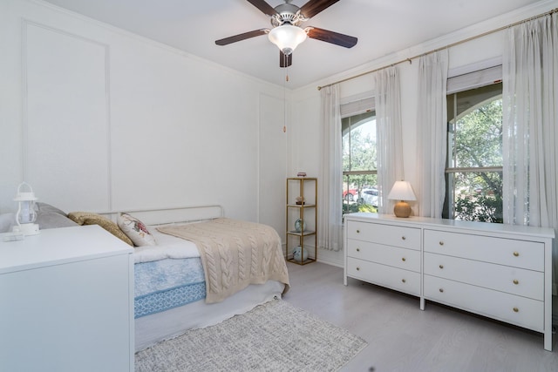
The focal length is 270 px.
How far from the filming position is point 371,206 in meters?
3.67

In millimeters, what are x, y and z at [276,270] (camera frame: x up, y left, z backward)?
(-838, 22, -2693)

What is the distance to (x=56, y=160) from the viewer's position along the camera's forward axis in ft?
8.05

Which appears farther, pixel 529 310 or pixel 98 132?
pixel 98 132

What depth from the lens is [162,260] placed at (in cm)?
202

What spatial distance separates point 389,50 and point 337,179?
170 cm

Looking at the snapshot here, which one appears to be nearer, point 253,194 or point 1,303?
point 1,303

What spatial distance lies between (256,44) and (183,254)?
2.36 metres

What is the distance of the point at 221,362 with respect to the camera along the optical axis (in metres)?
1.77

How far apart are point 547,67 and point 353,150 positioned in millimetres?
2039

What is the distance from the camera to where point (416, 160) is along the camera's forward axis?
3049mm

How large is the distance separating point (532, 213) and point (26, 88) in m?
4.44

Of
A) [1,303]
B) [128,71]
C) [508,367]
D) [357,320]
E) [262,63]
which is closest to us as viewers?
[1,303]

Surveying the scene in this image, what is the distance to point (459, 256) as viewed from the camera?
7.61 ft

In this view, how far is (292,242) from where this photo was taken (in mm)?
4488

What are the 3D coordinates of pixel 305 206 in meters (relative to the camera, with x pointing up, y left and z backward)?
(-0.30, -0.40, -4.08)

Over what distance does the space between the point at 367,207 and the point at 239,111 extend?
7.38 feet

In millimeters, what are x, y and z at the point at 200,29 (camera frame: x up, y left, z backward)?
(1590, 799, -2752)

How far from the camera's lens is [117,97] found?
9.16ft

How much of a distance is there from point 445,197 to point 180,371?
2903 millimetres

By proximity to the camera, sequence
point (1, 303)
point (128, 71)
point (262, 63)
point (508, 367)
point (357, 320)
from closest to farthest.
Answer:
1. point (1, 303)
2. point (508, 367)
3. point (357, 320)
4. point (128, 71)
5. point (262, 63)

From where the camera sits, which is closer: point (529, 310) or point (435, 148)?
point (529, 310)

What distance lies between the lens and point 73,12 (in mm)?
2508
